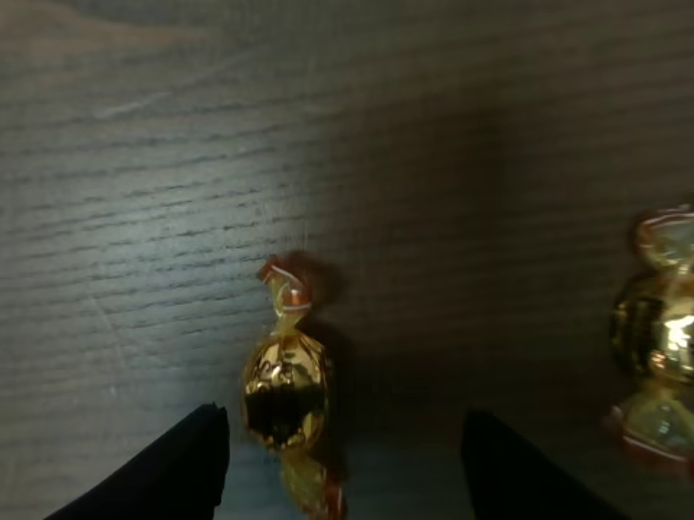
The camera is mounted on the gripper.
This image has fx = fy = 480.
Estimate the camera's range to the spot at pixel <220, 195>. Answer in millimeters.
106
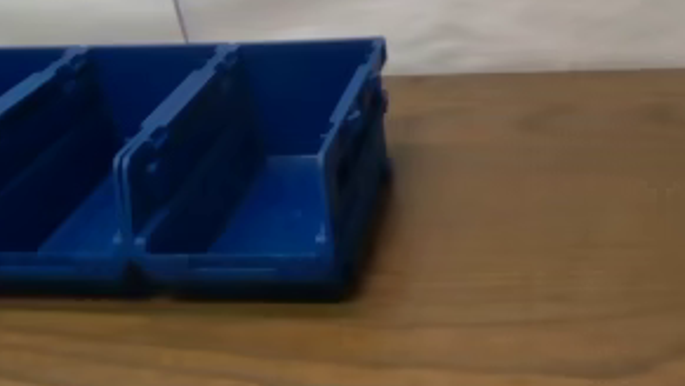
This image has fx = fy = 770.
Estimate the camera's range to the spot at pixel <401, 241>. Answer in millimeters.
427
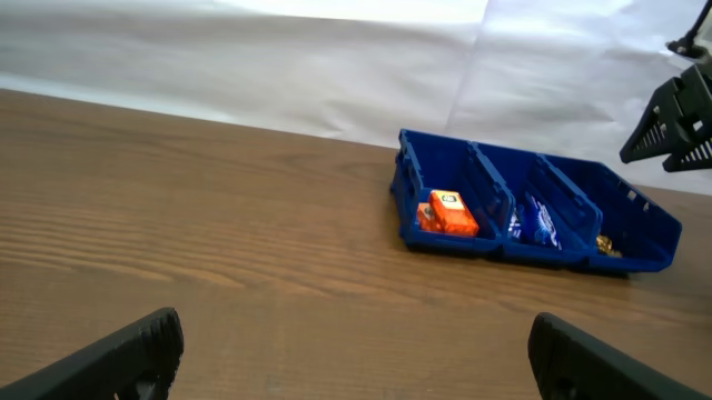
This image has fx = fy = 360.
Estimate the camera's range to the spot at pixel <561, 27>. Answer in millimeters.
517
